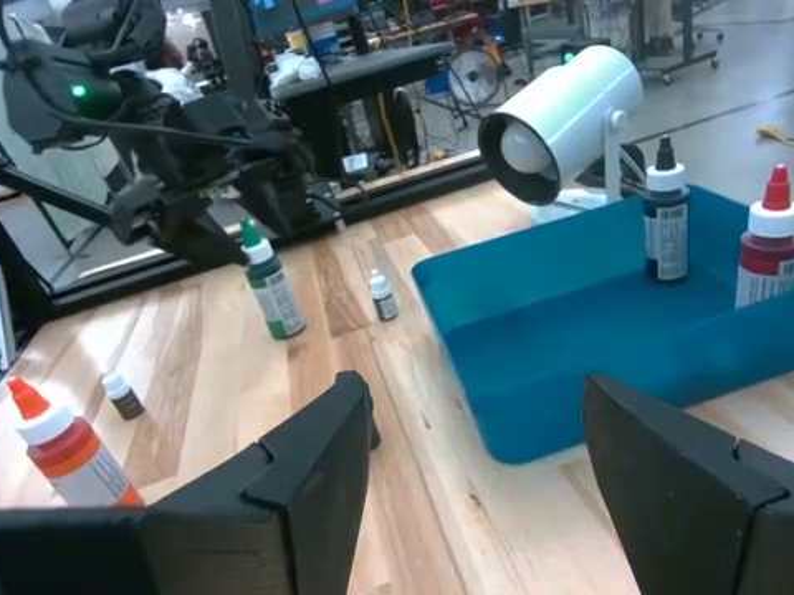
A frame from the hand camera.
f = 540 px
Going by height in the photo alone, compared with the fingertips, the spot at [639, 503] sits lower.
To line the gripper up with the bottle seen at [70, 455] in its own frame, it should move 0.225 metres to the left and 0.143 metres down.
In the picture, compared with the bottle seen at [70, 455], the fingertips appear higher.
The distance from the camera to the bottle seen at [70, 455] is 0.319 metres.
